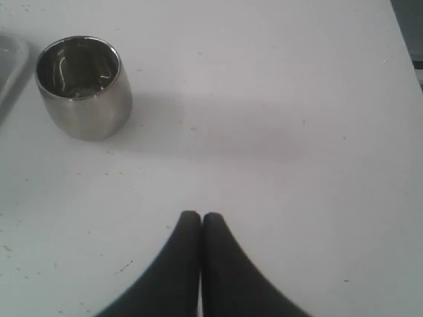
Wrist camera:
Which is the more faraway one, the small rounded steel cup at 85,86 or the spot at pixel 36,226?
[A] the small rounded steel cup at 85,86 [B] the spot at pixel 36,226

[A] the small rounded steel cup at 85,86

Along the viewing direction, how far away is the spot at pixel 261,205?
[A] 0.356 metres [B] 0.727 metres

[A] 0.356 metres

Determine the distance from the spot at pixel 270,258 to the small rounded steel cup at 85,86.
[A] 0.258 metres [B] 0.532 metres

[A] 0.258 metres

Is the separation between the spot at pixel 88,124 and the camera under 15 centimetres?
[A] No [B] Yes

[A] No

